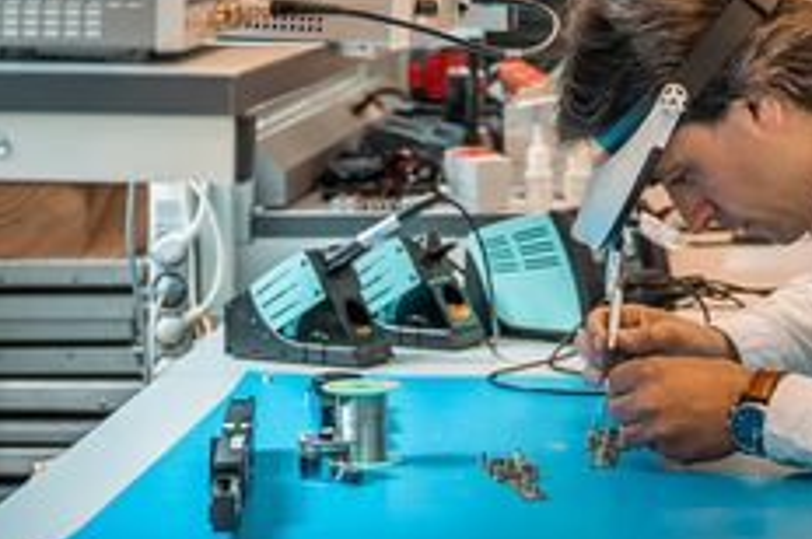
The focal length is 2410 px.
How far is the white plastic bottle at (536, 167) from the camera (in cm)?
308.6
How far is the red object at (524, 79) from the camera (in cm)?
300.4
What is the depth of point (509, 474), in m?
2.13
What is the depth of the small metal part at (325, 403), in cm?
223.4
